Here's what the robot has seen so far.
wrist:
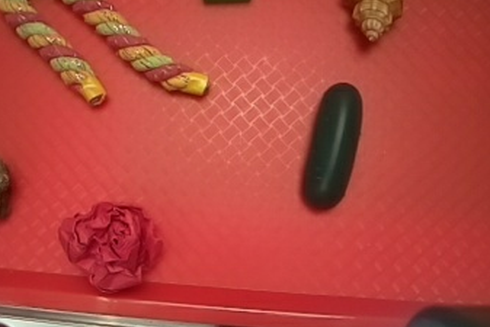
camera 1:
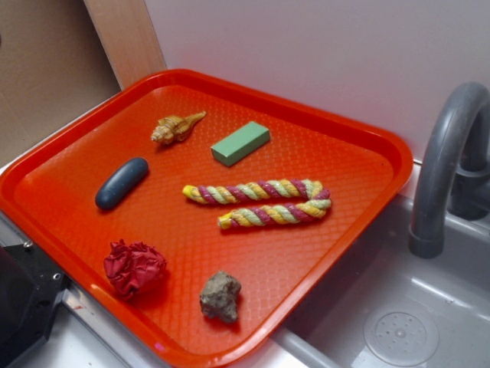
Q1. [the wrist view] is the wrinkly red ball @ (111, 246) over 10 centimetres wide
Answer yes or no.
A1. No.

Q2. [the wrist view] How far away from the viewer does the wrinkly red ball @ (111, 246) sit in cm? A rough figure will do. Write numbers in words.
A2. Twenty-six centimetres.

